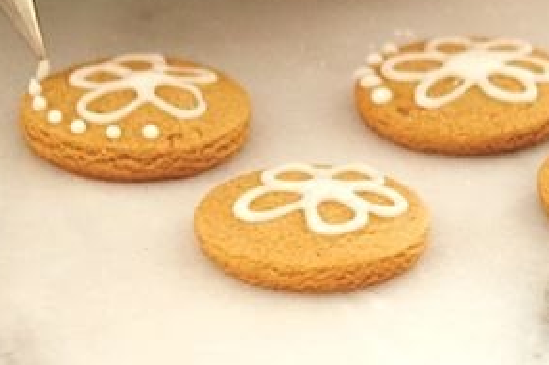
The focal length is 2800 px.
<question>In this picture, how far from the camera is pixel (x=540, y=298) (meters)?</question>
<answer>Roughly 0.657 m</answer>
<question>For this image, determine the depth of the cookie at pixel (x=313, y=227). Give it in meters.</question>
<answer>Roughly 0.672 m</answer>
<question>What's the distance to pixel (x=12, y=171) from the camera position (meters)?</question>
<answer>Roughly 0.710 m</answer>
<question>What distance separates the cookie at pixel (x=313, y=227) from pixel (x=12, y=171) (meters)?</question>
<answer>Roughly 0.086 m</answer>
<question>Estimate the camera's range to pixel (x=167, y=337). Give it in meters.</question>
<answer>Roughly 0.641 m</answer>
